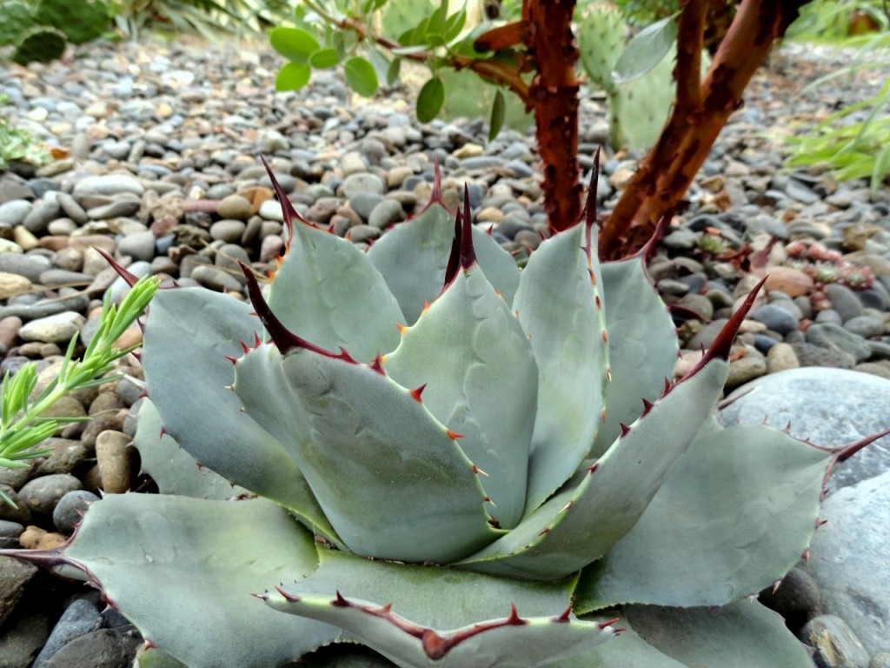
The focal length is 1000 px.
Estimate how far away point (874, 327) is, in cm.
67.3
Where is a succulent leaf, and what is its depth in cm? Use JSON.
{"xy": [476, 382], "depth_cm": 39.6}
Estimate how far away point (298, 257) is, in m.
0.43
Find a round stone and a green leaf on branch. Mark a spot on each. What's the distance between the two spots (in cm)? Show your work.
Round stone: at (52, 328), depth ≈ 62.3 cm
Green leaf on branch: at (645, 50), depth ≈ 56.4 cm
Offset in the image plane ≈ 39.1 cm
Depth offset = 62.3 - 56.4 = 5.9 cm
Straight-line distance = sqrt(offset in the image plane^2 + depth offset^2) = sqrt(39.1^2 + 5.9^2) = 39.5 cm
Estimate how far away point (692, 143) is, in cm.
60.5
